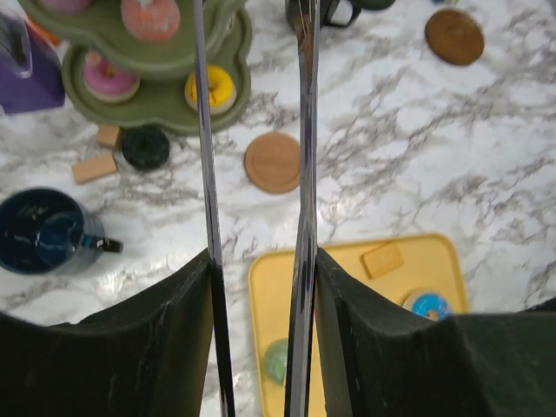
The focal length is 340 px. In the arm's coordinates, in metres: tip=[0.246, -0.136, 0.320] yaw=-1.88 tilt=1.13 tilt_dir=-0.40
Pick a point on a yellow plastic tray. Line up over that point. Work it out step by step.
Yellow plastic tray: pixel (396, 267)
Where the gripper would land: (230, 285)
Offset right in the picture ~ 0.229 m
Offset up in the picture ~ 0.024 m
Picture right, in the arm's axes = (cos(yaw), sin(yaw)) = (cos(-1.88), sin(-1.88)) = (-0.304, -0.953)
Picture up, in the arm's axes = (-sin(yaw), cos(yaw)) = (0.953, -0.304)
Move = offset right * picture right + offset up * picture up = 0.229 * (-0.304, -0.953) + 0.024 * (0.953, -0.304) = (-0.047, -0.226) m
Target = tip + move = (0.246, -0.136) + (-0.047, -0.226) = (0.199, -0.362) m
Length of the move = sqrt((-0.047)**2 + (-0.226)**2) = 0.231 m
Lined up before moving (within 0.02 m)? 0.231 >= 0.02, so no
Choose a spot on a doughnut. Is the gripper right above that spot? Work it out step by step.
Doughnut: pixel (110, 84)
Where the gripper would land: (230, 285)
Offset right in the picture ~ -0.164 m
Offset up in the picture ~ 0.251 m
Picture right, in the arm's axes = (cos(yaw), sin(yaw)) = (cos(-1.88), sin(-1.88)) = (-0.304, -0.953)
Picture up, in the arm's axes = (-sin(yaw), cos(yaw)) = (0.953, -0.304)
Move = offset right * picture right + offset up * picture up = -0.164 * (-0.304, -0.953) + 0.251 * (0.953, -0.304) = (0.289, 0.080) m
Target = tip + move = (0.246, -0.136) + (0.289, 0.080) = (0.535, -0.056) m
Length of the move = sqrt(0.289**2 + 0.080**2) = 0.300 m
Lined up (within 0.02 m)? 0.300 >= 0.02, so no
